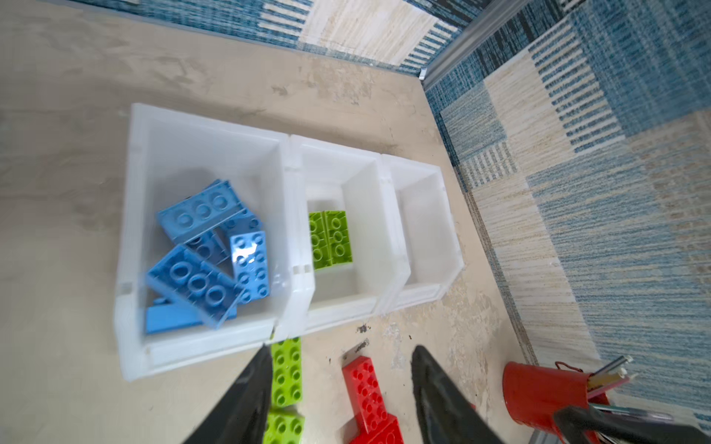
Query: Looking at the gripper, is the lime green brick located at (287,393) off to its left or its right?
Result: left
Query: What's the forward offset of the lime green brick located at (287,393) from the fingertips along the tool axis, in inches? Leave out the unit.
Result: 3.3
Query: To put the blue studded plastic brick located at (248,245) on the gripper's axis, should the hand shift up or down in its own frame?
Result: down
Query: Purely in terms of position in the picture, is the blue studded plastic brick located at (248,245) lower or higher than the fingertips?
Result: higher
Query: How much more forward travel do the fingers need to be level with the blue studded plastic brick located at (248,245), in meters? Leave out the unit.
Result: 0.136
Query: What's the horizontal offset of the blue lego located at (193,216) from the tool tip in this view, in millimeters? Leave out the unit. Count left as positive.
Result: +128
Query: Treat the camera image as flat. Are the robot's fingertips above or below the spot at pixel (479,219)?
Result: below
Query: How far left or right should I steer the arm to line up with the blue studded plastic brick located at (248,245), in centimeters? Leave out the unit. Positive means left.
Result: +8.5
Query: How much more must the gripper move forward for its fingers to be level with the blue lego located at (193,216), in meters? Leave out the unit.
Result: 0.137
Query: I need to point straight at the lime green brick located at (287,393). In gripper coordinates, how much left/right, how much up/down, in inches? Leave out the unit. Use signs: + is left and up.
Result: +2.0, -6.7
